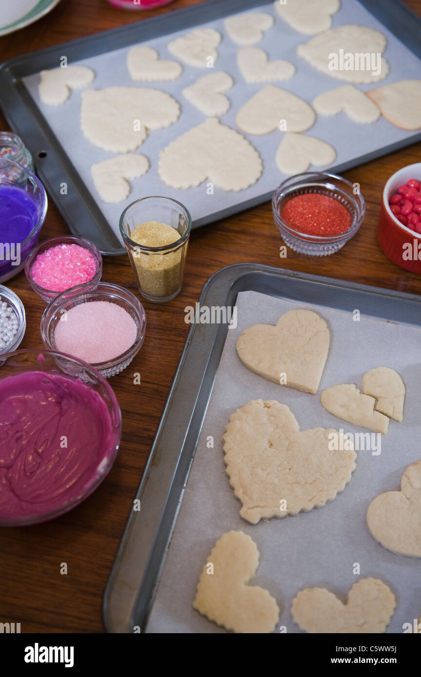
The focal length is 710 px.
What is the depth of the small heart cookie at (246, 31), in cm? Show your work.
Endpoints: (225, 30), (273, 20)
Physical span ≈ 4.9 cm
Span in the image = √((273 − 225)² + (30 − 20)²) = 49 px
Depth = focal length × physical span / span in the image = 710 × 4.9 / 49 = 71.0 cm
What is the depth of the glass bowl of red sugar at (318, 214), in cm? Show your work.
Endpoints: (272, 210), (365, 210)
Physical span ≈ 7.4 cm
Span in the image = 365 − 272 = 93 px
Depth = focal length × physical span / span in the image = 710 × 7.4 / 93 = 56.5 cm
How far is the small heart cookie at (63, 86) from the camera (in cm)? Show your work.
Endpoints: (38, 91), (94, 77)
Physical span ≈ 5.4 cm
Span in the image = √((94 − 38)² + (91 − 77)²) = 58 px
Depth = focal length × physical span / span in the image = 710 × 5.4 / 58 = 66.1 cm
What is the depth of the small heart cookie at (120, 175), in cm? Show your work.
Endpoints: (91, 169), (148, 169)
Physical span ≈ 4.8 cm
Span in the image = 148 − 91 = 57 px
Depth = focal length × physical span / span in the image = 710 × 4.8 / 57 = 59.8 cm
